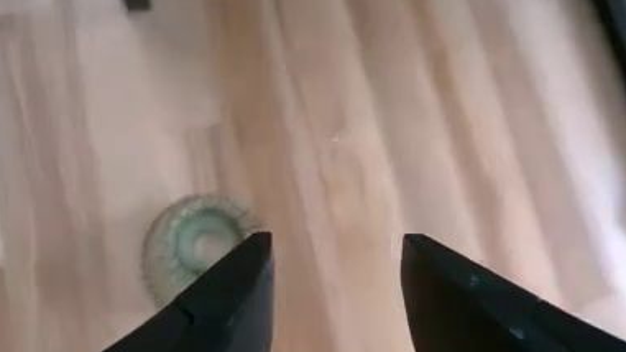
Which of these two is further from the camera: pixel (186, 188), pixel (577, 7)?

pixel (577, 7)

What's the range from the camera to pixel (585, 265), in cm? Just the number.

34.2

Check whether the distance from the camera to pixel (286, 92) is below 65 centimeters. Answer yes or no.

Yes.

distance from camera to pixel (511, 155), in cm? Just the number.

34.9

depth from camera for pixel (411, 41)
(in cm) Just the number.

35.3

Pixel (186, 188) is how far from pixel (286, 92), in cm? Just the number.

8.4

